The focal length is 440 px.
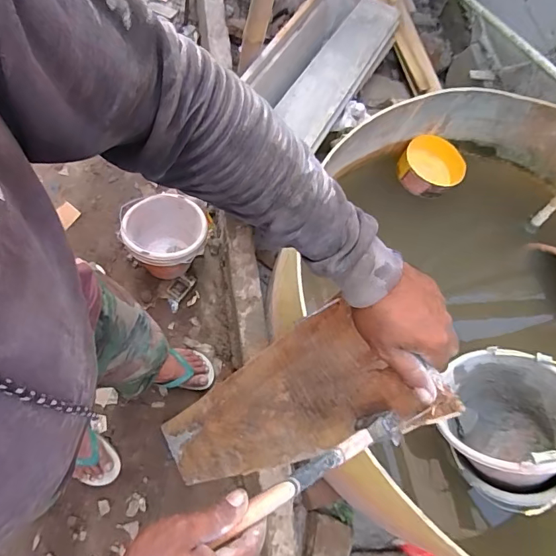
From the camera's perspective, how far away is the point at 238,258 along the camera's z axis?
1226 millimetres

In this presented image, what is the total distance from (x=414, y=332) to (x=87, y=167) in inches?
54.51

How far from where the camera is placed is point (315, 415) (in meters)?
0.656

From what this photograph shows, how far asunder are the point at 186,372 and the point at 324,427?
759mm

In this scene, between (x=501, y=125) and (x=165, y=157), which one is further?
(x=501, y=125)

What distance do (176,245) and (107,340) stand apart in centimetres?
88.8

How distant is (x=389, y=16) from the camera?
1673 millimetres

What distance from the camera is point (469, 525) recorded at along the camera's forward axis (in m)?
1.231

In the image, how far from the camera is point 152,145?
33.5 centimetres

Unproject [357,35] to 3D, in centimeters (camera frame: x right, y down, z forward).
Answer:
(28.0, -86.9, 150.8)

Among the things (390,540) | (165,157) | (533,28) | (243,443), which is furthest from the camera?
(533,28)

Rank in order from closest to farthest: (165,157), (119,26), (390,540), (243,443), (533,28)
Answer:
1. (119,26)
2. (165,157)
3. (243,443)
4. (390,540)
5. (533,28)

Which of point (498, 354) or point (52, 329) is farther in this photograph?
point (498, 354)

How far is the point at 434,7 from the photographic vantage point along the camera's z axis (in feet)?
6.440

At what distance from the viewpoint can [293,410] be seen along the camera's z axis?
0.698m

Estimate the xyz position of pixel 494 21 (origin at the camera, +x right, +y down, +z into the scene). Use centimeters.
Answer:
(81.2, -97.4, 164.2)

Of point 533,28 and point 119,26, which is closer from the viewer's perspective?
point 119,26

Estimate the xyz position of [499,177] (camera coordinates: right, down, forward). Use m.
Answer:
(0.713, -0.336, 1.478)

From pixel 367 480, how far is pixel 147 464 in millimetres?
727

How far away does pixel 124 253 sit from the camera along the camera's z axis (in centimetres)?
144.4

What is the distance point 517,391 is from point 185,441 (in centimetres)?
82.8

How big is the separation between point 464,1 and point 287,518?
1.958 m

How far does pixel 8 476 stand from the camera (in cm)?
29.9
